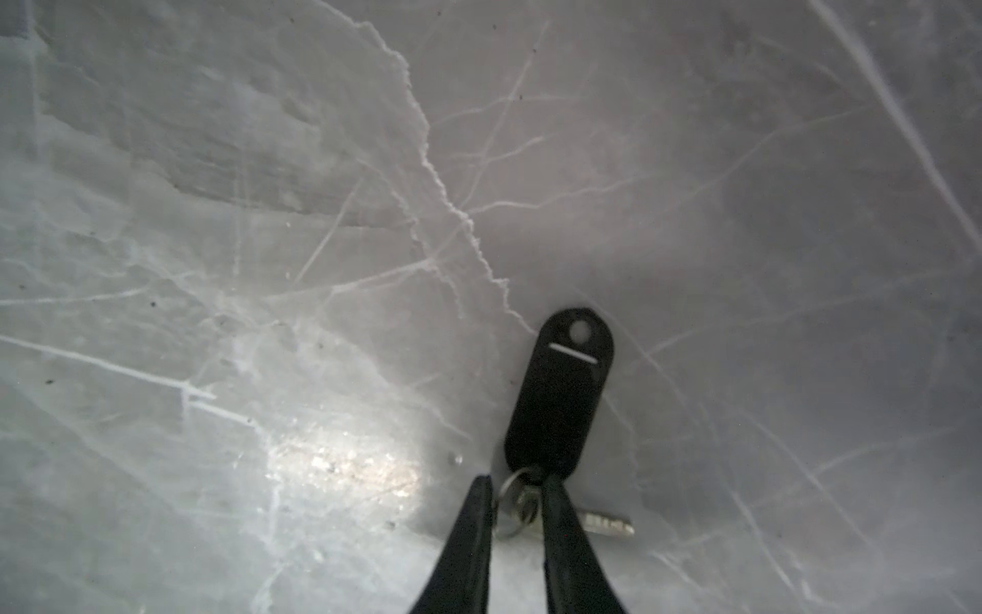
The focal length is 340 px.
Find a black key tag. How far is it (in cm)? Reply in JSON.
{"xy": [571, 361], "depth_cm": 9.8}
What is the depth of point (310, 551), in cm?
10.1
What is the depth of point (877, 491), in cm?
10.2
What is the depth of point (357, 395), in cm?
9.8
